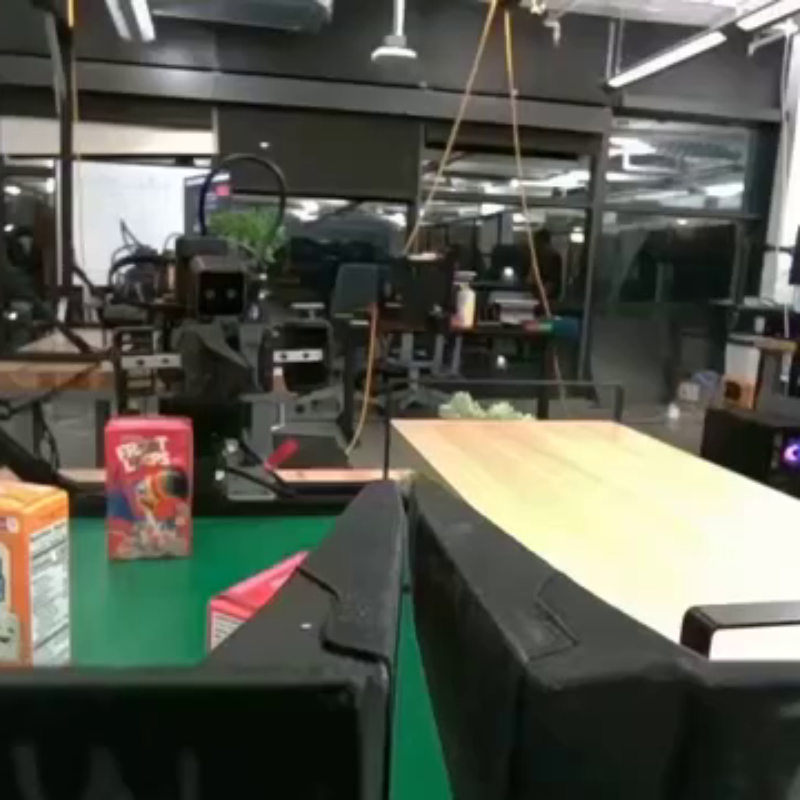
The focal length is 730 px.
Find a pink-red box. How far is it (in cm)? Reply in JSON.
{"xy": [147, 441], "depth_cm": 63.2}
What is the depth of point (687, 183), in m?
4.78
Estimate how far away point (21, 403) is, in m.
1.91
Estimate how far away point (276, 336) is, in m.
0.64
